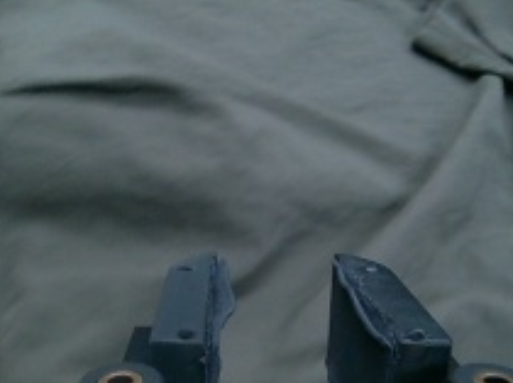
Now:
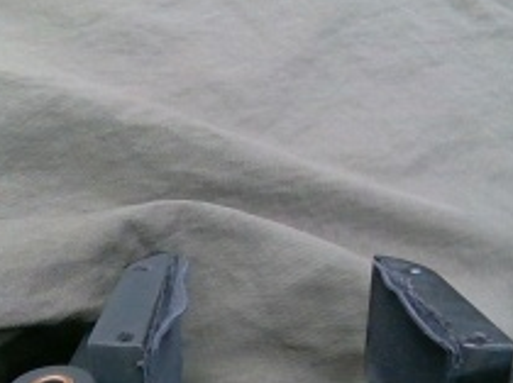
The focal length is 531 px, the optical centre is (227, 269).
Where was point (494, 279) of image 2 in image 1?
[391, 165]
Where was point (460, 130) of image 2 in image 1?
[389, 95]
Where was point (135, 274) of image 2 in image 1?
moved
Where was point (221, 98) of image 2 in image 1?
[245, 62]
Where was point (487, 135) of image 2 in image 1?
[405, 99]
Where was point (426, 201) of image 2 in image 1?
[357, 122]
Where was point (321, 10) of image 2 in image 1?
[313, 25]
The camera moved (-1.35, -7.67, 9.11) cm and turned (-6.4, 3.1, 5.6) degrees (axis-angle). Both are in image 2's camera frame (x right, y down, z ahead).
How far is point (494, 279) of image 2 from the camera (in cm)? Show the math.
Same point in image 1: (391, 165)
Lens distortion: small
Corrected for the turn = (391, 165) rotated by (6.4, -3.1, -5.6) degrees = (351, 89)
Disparity in y = 89 - 279 = -190 px
Pixels from centre = 89 - 269 = -180 px
Depth = (focal length * move down - pixels from centre * move ahead) / disparity = (531 * (-7.67) - (-180) * 9.11) / (-190) = (-4072.77 - (-1639.8)) / (-190) = -2432.97 / (-190) = 12.8 cm
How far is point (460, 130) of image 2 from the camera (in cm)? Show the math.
Same point in image 1: (389, 95)
Lens distortion: small
Corrected for the turn = (389, 95) rotated by (6.4, -3.1, -5.6) degrees = (344, 15)
Disparity in x = 344 - 460 = -116 px
Pixels from centre = 344 - 227 = 117 px
Depth = (focal length * move right - pixels from centre * move ahead) / disparity = (531 * (-1.35) - 117 * 9.11) / (-116) = (-716.85 - 1065.87) / (-116) = -1782.72 / (-116) = 15.4 cm
